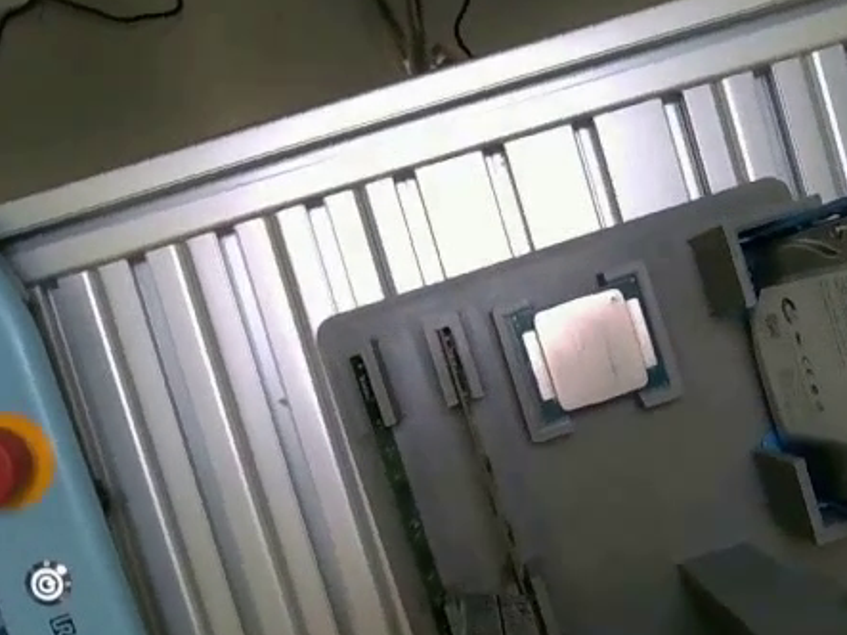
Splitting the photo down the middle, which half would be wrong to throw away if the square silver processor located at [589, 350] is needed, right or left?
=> Right.
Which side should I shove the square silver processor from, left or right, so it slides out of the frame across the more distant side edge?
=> Right.
